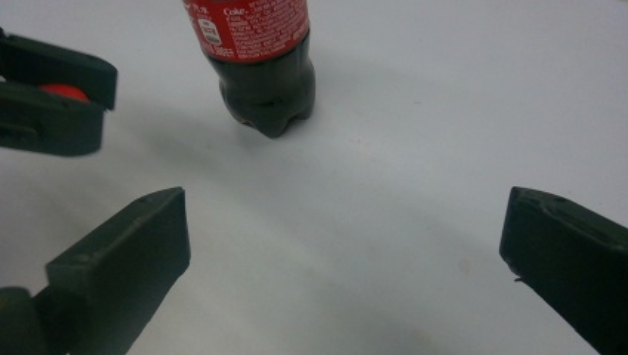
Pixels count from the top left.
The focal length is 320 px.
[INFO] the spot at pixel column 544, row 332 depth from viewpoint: 149 millimetres.
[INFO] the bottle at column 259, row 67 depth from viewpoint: 167 millimetres.
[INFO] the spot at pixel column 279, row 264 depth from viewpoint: 177 millimetres.
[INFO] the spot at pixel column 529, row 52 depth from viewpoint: 252 millimetres.
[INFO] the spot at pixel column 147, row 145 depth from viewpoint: 232 millimetres.
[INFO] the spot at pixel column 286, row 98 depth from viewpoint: 194 millimetres.
